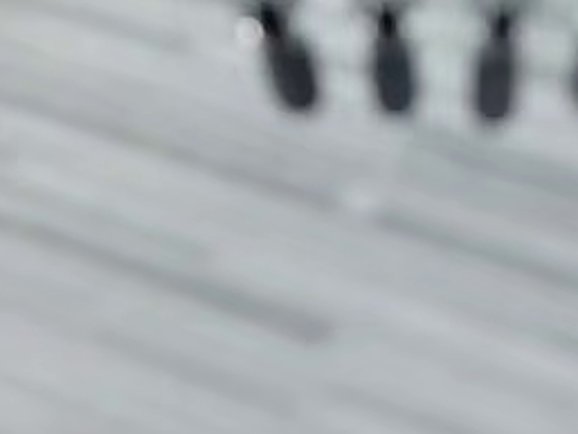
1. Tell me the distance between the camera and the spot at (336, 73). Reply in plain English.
The photo places the spot at (336, 73) at a depth of 65.8 centimetres.
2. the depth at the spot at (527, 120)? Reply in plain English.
The camera is separated from the spot at (527, 120) by 58.6 centimetres.
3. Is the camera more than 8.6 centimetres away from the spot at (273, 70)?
Yes.
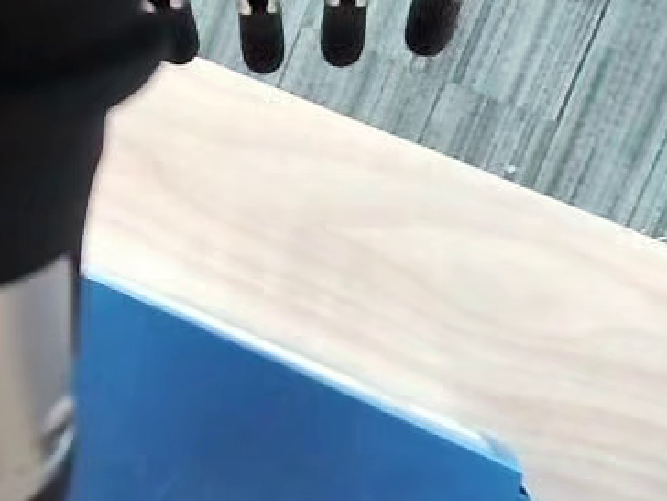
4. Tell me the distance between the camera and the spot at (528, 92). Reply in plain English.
The photo places the spot at (528, 92) at a depth of 73.4 centimetres.
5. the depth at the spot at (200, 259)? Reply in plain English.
The camera is separated from the spot at (200, 259) by 23.9 centimetres.
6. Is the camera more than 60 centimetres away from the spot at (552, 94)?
Yes.
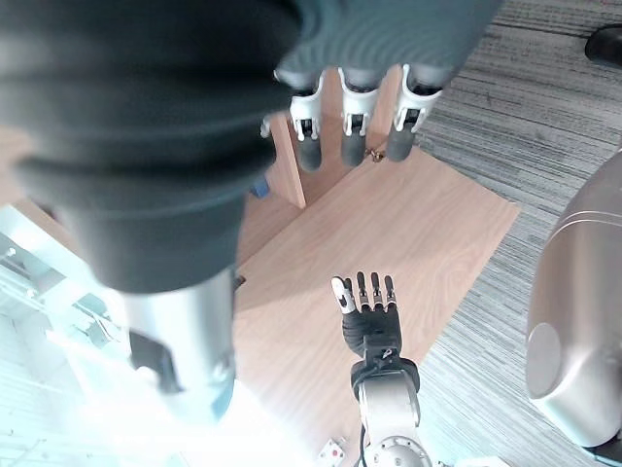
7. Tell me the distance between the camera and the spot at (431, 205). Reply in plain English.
The photo places the spot at (431, 205) at a depth of 79.8 centimetres.
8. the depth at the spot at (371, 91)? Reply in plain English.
The camera is separated from the spot at (371, 91) by 14.7 centimetres.
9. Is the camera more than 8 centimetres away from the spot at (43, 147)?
No.
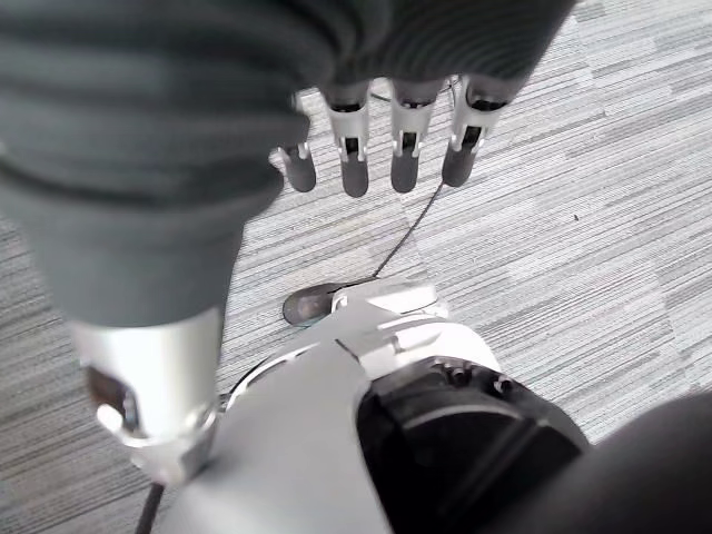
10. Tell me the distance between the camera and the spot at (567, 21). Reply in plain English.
The photo places the spot at (567, 21) at a depth of 60.1 centimetres.
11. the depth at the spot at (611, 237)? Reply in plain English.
The camera is separated from the spot at (611, 237) by 63.3 centimetres.
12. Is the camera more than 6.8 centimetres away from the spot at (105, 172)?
No.
